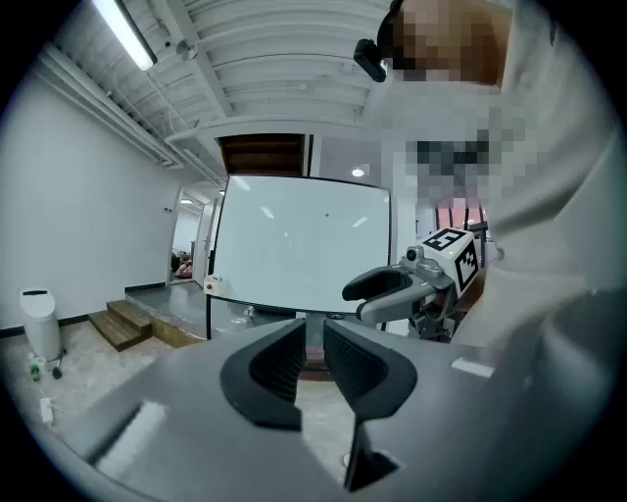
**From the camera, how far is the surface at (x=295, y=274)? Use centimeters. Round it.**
92 centimeters.

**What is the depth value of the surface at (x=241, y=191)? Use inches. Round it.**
37 inches.

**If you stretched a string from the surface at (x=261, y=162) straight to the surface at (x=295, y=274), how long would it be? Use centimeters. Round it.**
196 centimeters.

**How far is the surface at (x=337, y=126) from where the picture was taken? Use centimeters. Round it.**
139 centimeters.

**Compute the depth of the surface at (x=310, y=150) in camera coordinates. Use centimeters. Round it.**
180 centimeters.

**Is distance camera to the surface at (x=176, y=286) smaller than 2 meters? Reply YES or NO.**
NO.

